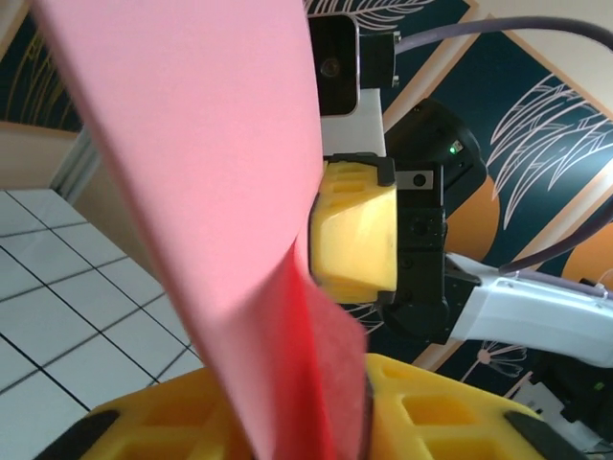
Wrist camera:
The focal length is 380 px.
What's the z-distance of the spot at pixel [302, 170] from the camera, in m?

About 0.096 m

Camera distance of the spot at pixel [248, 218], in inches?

About 2.4 in

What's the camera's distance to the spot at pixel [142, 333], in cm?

About 57.0 cm

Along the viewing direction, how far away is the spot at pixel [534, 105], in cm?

About 62.9 cm

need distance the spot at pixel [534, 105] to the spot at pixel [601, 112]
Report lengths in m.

About 0.108 m

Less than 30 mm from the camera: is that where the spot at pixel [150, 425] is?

No

